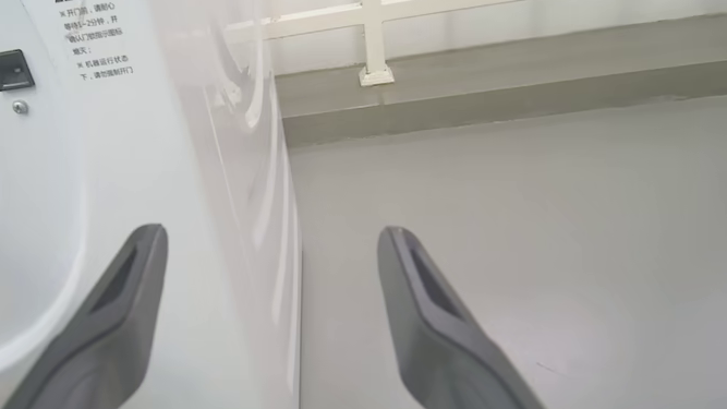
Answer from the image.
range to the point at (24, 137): 11.7 in.
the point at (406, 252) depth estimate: 4.0 in.
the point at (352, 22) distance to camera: 46.8 in.
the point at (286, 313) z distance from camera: 23.1 in.
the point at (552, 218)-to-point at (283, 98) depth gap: 12.8 in.
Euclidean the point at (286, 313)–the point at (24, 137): 13.9 in.
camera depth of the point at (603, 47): 49.8 in.
